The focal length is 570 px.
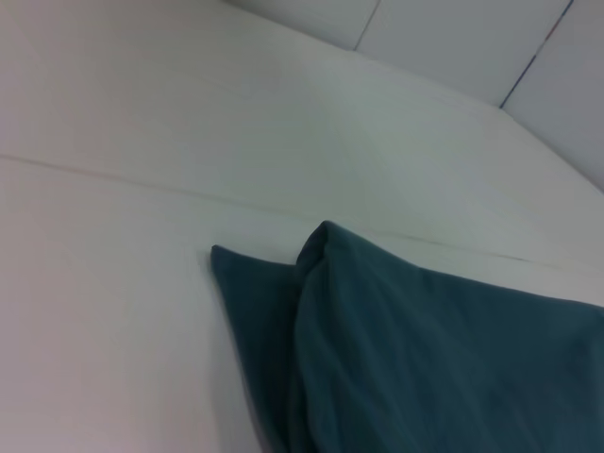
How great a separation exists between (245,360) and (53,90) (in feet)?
0.912

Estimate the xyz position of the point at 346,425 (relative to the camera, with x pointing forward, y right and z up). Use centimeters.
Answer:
(26.2, 2.3, -8.8)

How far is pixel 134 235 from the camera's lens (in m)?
0.343

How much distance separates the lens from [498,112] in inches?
47.08

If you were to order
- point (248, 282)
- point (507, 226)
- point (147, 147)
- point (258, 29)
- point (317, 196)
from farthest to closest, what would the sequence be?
point (258, 29) → point (507, 226) → point (317, 196) → point (147, 147) → point (248, 282)

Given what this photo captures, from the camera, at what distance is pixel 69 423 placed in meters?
0.229

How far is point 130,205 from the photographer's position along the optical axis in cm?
36.6

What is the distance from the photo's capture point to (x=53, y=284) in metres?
0.284

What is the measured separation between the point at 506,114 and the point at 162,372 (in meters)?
1.116

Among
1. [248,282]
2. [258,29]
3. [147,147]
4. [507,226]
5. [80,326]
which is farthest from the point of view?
[258,29]

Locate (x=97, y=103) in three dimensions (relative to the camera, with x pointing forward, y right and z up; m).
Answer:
(0.458, -0.156, 0.101)

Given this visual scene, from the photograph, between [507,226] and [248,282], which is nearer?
[248,282]

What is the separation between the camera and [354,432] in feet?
0.858

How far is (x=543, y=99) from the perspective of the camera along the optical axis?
1173 mm

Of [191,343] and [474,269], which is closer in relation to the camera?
[191,343]

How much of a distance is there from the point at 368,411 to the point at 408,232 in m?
0.270

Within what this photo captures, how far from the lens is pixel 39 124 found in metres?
0.395

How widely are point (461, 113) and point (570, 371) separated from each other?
0.694 m

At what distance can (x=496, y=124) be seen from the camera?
109.3 cm

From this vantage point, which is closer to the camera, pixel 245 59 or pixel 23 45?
pixel 23 45

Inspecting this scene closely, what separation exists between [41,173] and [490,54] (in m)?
1.023

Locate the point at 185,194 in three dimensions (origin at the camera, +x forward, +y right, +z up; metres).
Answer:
(0.404, -0.077, 0.025)

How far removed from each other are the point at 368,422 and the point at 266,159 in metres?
0.294
